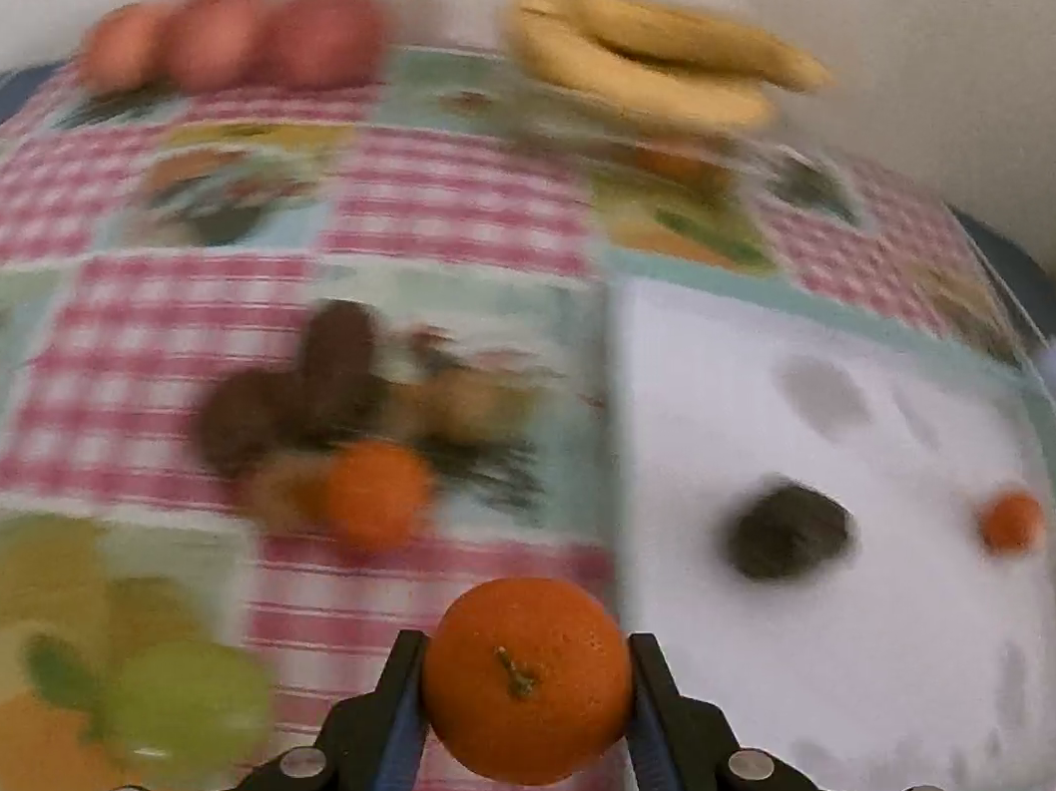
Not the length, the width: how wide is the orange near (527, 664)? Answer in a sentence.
For the orange near (527, 664), the width is 3.5 centimeters.

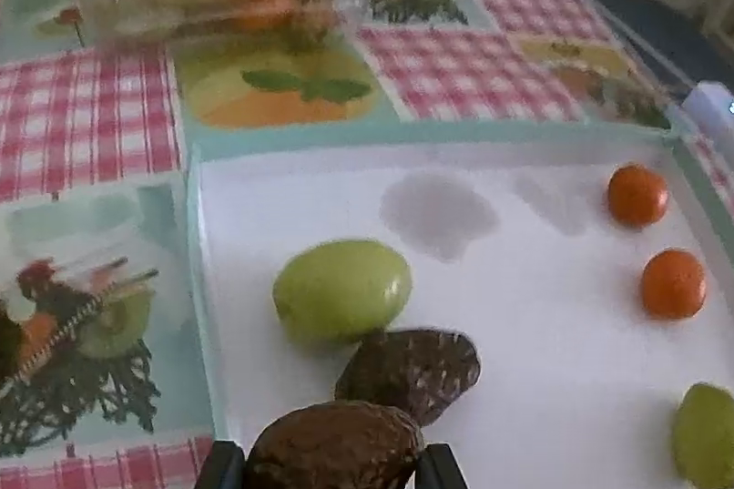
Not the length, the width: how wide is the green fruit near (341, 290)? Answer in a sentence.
For the green fruit near (341, 290), the width is 3.5 centimeters.

